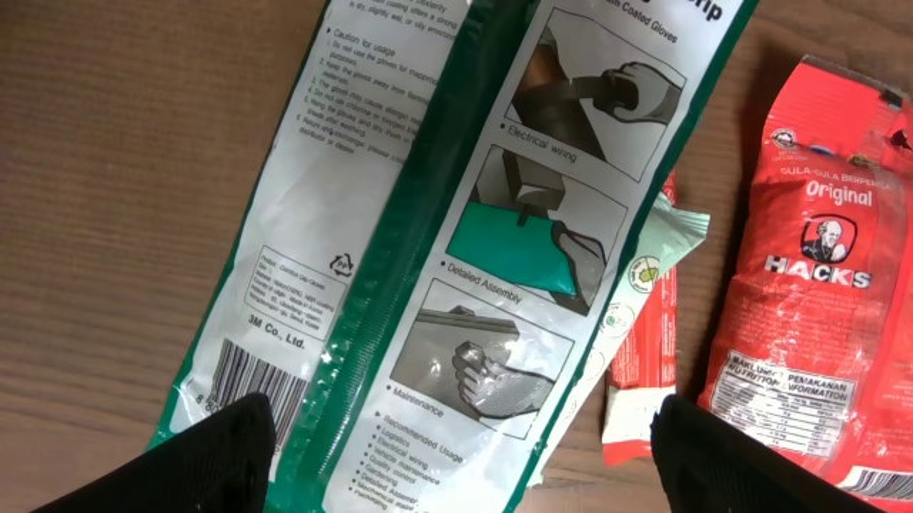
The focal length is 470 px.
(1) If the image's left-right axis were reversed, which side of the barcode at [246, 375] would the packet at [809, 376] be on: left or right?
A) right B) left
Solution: B
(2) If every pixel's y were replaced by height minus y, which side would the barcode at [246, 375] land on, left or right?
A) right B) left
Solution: B
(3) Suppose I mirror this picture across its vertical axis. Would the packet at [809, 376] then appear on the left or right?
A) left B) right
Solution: A
